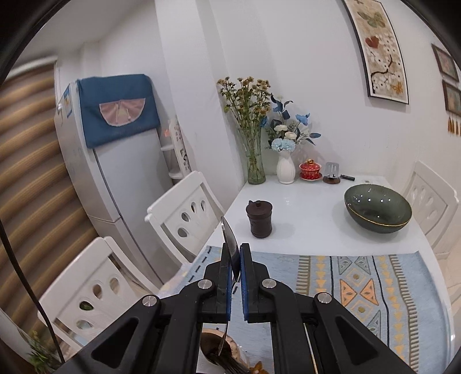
Looking at the white vase at <285, 167> and the green bowl at <380, 209>, the one further back is the white vase.
The actual length of the dark jar at <258, 211> is close to 117 millimetres.
The width of the dark jar at <258, 211> is 64 millimetres.
